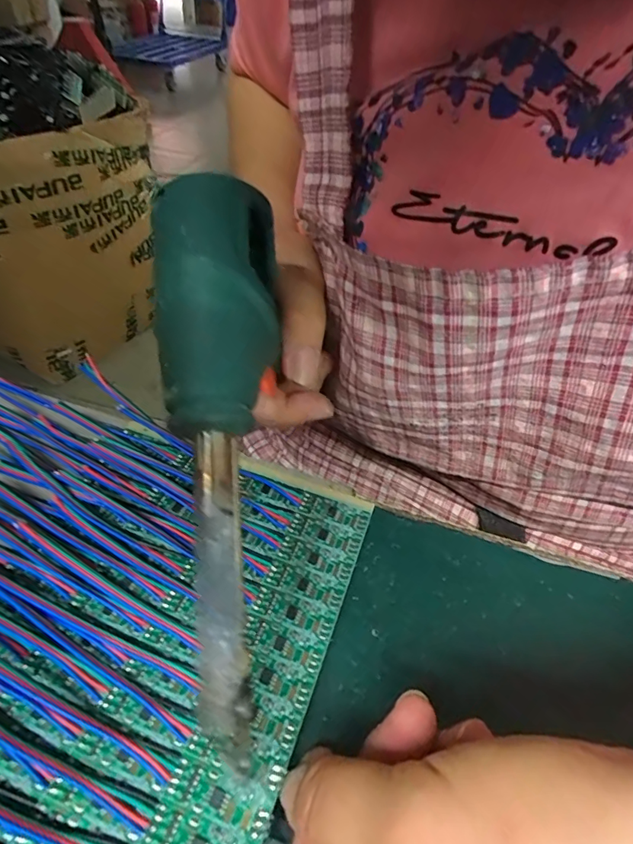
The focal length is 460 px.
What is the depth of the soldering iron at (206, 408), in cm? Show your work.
Edges: (210, 171), (233, 768)
Physical span across the view ≈ 19.3 cm
Span in pixels = √((233 - 210)² + (768 - 171)²) = 597 px
Depth = focal length · physical span / span in pixels = 460 · 19.3 / 597 = 14.9 cm
